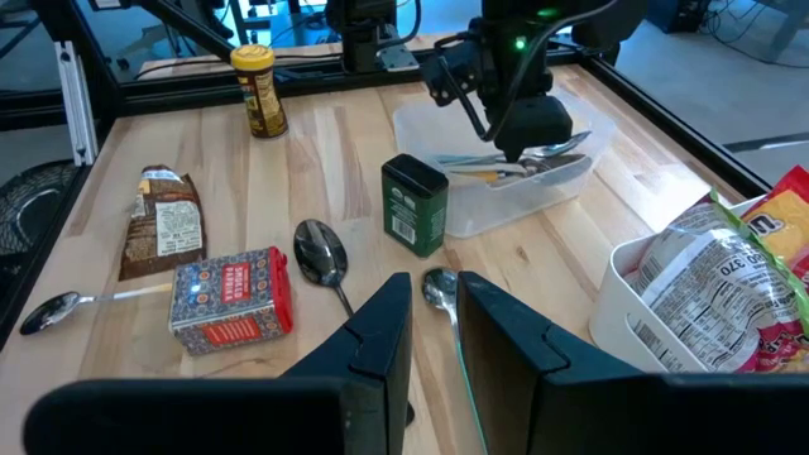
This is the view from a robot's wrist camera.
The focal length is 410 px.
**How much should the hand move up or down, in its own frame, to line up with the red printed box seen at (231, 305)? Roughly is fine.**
4 in down in the wrist view.

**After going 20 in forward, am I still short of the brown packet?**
No

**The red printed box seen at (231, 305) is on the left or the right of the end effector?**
Left for the red printed box seen at (231, 305).

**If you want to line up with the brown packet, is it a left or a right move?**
The brown packet? left.

